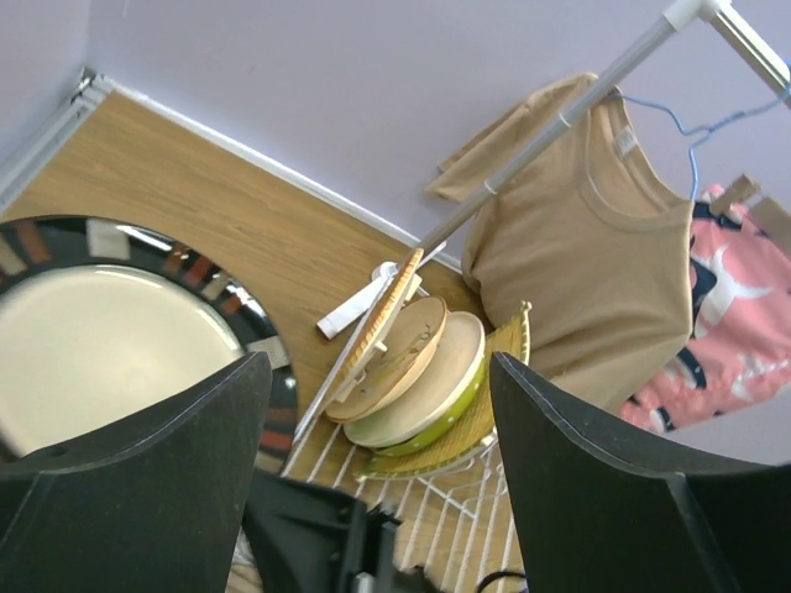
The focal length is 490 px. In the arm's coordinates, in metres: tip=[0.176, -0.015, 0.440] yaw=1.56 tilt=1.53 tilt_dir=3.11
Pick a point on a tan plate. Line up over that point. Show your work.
Tan plate: at (413, 340)
Spot straight below the gripper: (124, 560)
Gap right in the image: about 0.212 m
Gap up in the image: about 0.228 m
Image right, in the arm's axes = (cos(yaw), sin(yaw)) = (cos(1.56), sin(1.56)) = (0.011, 1.000)
Image up, in the arm's axes = (-sin(yaw), cos(yaw)) = (-1.000, 0.011)
Move = gap right * image right + gap up * image up = 0.212 * (0.011, 1.000) + 0.228 * (-1.000, 0.011) = (-0.226, 0.215) m
Target = tip + move = (0.176, -0.015) + (-0.226, 0.215) = (-0.050, 0.200) m
Distance to move = sqrt((-0.226)^2 + 0.215^2) = 0.312 m
Already lined up (within 0.02 m)? 0.312 >= 0.02, so no
